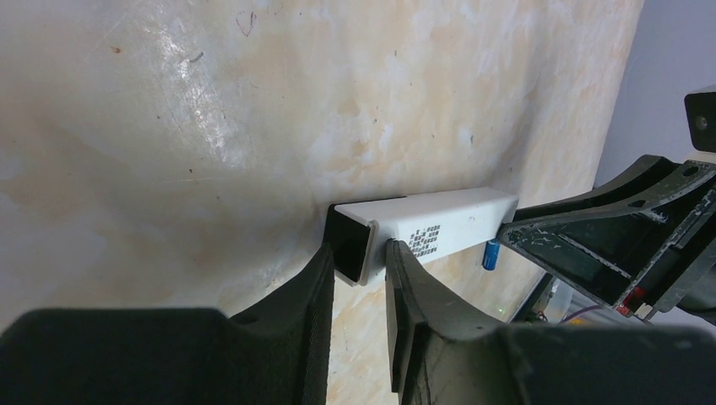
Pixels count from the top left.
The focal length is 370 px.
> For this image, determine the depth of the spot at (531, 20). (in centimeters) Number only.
23
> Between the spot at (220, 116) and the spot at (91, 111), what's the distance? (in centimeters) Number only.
3
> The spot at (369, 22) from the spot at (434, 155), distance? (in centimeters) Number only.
8
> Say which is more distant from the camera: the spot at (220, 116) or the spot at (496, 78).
spot at (496, 78)
